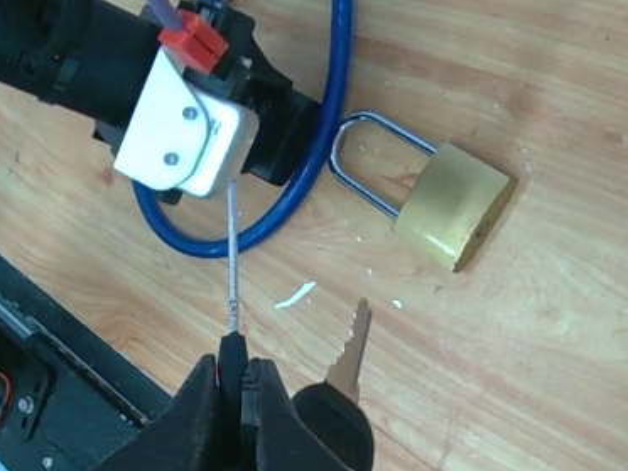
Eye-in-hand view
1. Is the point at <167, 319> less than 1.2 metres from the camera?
Yep
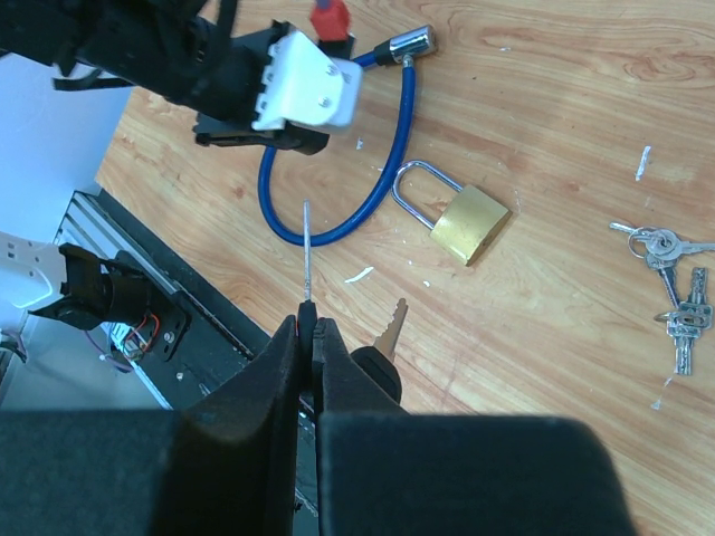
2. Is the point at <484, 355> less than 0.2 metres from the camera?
Nope
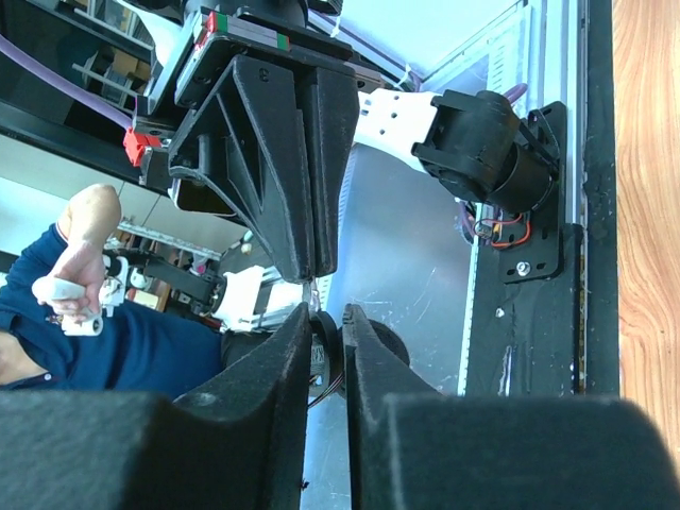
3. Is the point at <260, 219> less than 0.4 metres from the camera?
Yep
